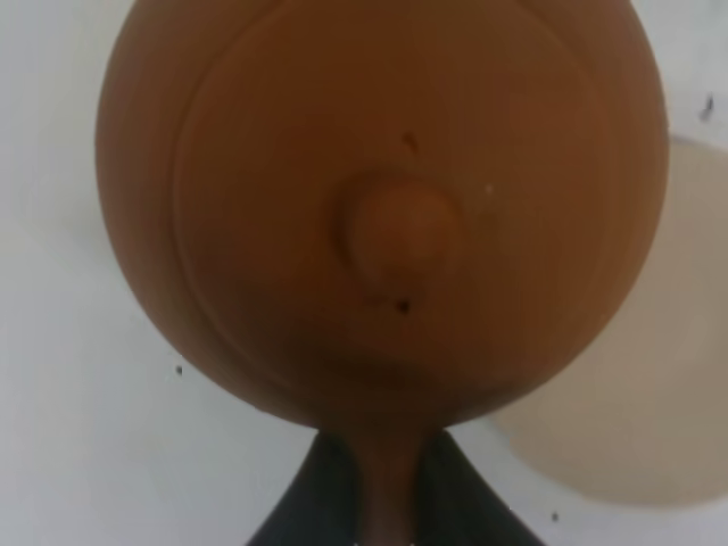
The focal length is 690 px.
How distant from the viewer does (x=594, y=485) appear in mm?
248

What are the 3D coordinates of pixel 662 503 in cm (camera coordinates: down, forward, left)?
(7.9, 24.4, -10.3)

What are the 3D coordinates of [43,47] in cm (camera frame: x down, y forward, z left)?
(-8.0, 24.3, 11.4)

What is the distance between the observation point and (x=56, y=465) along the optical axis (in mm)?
283

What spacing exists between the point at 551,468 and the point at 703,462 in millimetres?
50

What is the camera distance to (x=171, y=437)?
27.1cm

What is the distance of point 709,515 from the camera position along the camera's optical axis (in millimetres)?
243

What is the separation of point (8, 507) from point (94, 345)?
3.59 inches

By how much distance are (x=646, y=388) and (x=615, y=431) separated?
0.02 metres

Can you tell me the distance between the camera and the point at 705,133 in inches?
8.21

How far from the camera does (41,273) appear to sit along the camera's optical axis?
0.27 metres

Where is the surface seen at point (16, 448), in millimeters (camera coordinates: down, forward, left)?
(71, 289, 146)

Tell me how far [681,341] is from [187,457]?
0.18 meters

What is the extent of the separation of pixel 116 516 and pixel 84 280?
0.10 m

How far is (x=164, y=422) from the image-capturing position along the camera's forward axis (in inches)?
10.62

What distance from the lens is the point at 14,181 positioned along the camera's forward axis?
10.13 inches

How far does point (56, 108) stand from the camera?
0.814ft

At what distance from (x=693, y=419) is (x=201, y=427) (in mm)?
176
